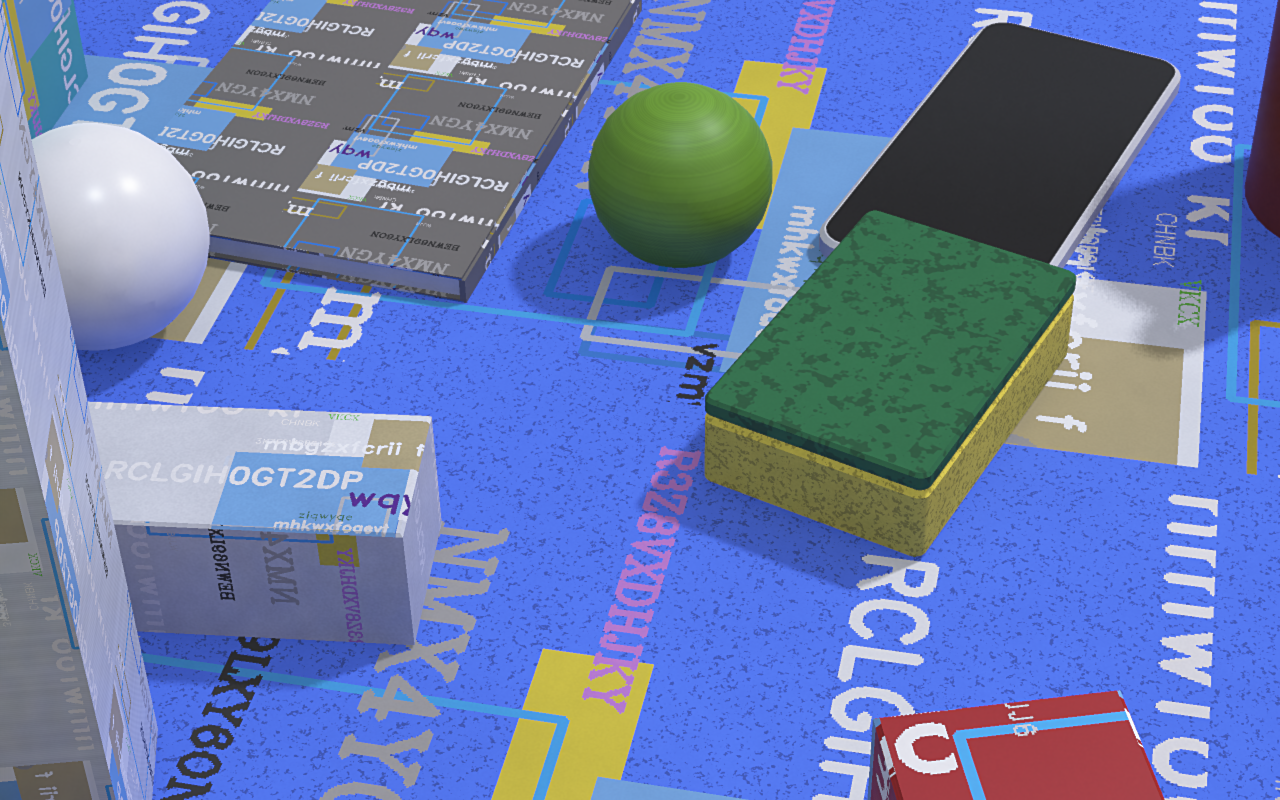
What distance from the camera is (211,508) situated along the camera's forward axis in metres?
0.590

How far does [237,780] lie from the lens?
22.54 inches

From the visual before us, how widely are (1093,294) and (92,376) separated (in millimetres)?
302

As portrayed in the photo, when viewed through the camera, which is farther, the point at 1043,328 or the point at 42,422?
the point at 1043,328

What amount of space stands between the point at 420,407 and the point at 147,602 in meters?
0.111

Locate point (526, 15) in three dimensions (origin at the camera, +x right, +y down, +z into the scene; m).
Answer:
(-0.040, -0.136, 0.834)

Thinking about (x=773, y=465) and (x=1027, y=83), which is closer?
(x=773, y=465)

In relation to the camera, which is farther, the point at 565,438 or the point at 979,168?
the point at 979,168

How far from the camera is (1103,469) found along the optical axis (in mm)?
656

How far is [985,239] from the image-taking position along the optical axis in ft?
2.385

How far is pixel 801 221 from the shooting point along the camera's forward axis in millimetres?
750

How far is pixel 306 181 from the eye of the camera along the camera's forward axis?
75.5cm

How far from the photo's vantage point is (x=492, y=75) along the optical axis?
0.803 metres

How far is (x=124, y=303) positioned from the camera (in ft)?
2.197

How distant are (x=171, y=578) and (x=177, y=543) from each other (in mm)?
13

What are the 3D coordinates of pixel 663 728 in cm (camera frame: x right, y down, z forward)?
(0.6, 8.2, 58.3)

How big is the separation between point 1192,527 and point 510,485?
0.613ft
